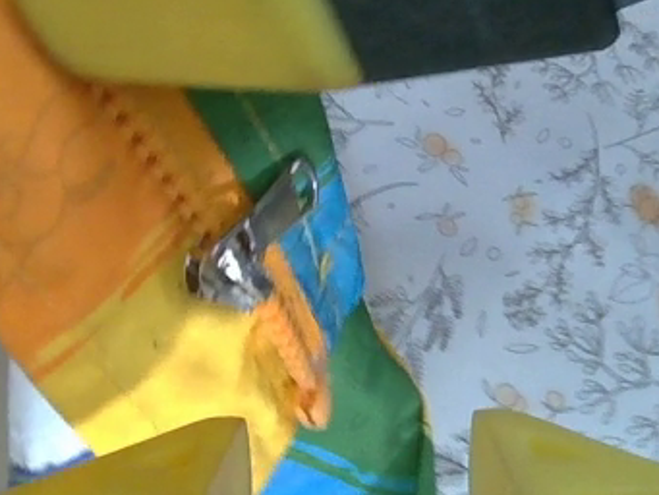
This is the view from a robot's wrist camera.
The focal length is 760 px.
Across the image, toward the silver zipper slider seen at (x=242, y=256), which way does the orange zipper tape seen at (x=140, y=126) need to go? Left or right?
Right.
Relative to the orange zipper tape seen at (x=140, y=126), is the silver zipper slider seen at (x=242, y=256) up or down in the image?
Down.
